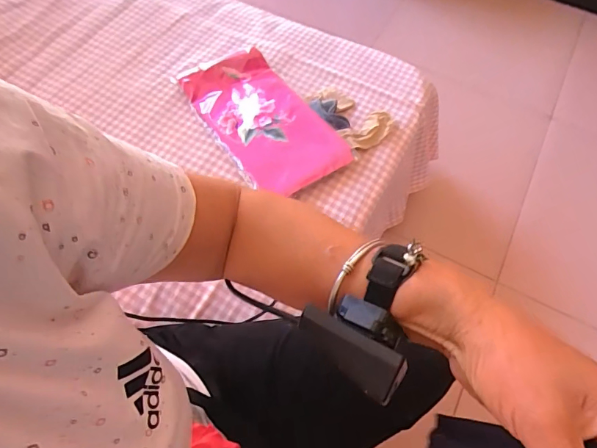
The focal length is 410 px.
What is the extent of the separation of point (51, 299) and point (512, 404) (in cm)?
21.8

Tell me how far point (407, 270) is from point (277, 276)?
98mm

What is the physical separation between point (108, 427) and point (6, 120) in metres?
0.149

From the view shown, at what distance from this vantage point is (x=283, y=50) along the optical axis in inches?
33.30

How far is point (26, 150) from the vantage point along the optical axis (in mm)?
167

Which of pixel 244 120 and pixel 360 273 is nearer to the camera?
pixel 360 273

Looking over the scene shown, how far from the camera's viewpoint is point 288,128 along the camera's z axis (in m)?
0.734

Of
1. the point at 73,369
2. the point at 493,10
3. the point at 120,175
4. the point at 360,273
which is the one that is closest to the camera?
the point at 73,369

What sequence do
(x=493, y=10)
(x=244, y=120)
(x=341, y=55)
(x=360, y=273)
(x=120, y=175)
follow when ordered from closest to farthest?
(x=120, y=175), (x=360, y=273), (x=244, y=120), (x=341, y=55), (x=493, y=10)

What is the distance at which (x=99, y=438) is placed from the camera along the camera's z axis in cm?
20.0

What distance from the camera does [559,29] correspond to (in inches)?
52.90

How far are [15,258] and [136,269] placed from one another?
3.15 inches

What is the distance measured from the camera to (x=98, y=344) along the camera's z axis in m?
0.201

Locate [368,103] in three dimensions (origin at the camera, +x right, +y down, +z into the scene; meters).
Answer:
(0.134, -0.231, 0.785)

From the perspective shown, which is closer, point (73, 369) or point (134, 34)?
point (73, 369)

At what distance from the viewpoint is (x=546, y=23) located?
1.370 m

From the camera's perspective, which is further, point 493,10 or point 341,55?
point 493,10

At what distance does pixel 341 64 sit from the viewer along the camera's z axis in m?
0.837

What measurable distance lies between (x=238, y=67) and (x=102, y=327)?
0.686 metres

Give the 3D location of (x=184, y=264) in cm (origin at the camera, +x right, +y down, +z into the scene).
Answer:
(-8.8, 3.1, 32.1)

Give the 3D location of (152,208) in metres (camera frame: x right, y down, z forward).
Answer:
(-0.085, -0.009, 0.242)

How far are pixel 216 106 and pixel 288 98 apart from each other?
135 millimetres

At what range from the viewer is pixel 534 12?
1397mm
